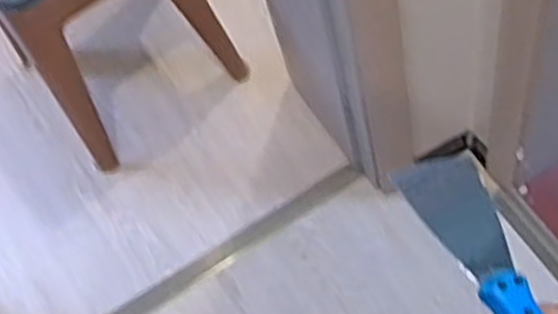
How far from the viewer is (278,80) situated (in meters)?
1.76

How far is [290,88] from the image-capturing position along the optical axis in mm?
1738

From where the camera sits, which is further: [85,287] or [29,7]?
[85,287]

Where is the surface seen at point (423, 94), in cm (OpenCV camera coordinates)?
(27.2, -11.7, 156.5)

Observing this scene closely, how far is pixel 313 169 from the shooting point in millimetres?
1645

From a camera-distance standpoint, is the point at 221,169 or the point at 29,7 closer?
the point at 29,7

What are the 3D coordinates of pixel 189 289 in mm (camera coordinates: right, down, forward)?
(-159, 241, 1573)

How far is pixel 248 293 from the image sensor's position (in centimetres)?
154.7

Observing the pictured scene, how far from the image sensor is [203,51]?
1.77 meters

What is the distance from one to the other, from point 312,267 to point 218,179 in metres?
0.28

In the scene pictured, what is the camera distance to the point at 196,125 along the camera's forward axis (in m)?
1.73

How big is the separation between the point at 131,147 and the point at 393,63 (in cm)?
73.3

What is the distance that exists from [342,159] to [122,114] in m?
0.47

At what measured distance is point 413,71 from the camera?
1552 millimetres

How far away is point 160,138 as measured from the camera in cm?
176.6

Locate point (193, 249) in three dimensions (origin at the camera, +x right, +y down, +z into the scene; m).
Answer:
(-0.155, 0.173, 1.610)

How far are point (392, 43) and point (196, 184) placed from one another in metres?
0.62

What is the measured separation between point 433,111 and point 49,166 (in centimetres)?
76.7

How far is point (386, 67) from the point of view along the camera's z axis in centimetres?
121.8

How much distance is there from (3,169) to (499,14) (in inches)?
42.07
